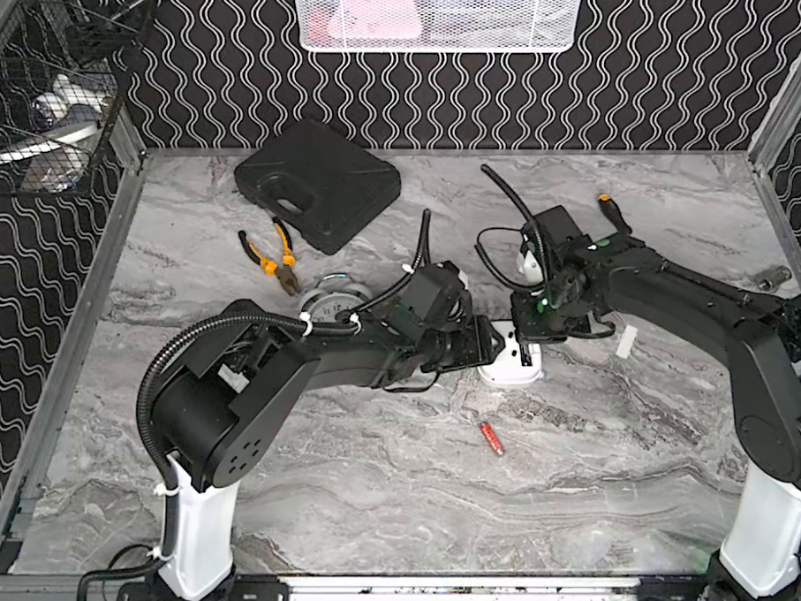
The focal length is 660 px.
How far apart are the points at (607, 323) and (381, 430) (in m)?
0.339
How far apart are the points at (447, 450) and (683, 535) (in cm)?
31.0
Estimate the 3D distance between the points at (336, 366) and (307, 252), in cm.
49.3
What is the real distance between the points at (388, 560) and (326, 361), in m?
0.366
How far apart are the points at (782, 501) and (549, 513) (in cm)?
34.6
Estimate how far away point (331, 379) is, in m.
0.621
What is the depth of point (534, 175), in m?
1.194
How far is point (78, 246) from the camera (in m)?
1.085
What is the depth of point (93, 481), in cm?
86.0
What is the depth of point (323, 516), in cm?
83.6
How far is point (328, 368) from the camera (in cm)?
59.2
